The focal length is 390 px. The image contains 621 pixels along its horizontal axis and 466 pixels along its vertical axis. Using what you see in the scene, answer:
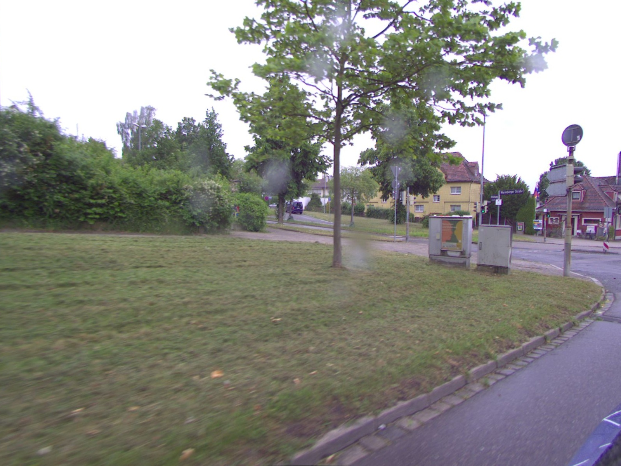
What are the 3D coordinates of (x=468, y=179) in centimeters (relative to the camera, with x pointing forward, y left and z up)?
(5588, -2289, 738)

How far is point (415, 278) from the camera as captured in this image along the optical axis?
8.32 meters

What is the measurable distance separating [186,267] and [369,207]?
55.7m

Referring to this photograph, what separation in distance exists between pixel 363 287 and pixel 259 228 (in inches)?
584

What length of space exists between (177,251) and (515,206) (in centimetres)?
4578

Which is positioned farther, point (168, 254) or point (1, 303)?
point (168, 254)

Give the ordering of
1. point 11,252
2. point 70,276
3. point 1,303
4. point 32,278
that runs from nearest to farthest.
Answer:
point 1,303
point 32,278
point 70,276
point 11,252

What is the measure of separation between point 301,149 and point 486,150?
15.9 metres

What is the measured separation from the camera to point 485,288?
807 centimetres

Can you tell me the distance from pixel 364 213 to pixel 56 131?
5245cm

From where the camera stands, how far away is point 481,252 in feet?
35.2

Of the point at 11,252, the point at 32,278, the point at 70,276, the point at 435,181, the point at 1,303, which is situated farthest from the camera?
the point at 435,181

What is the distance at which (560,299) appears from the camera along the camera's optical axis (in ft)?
23.6

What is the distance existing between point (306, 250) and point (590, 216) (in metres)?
47.1

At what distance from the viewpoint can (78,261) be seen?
6.58 metres

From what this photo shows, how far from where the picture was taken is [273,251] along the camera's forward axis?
10.4 metres

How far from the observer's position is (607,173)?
5493 centimetres

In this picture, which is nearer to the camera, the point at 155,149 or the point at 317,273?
the point at 317,273

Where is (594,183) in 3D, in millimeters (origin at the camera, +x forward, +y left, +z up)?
(46833, -34270, 5767)

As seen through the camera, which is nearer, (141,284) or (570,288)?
(141,284)

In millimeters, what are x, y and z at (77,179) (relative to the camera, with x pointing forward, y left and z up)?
(13314, 8131, 1790)

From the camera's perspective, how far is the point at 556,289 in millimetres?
8370

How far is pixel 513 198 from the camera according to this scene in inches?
1785
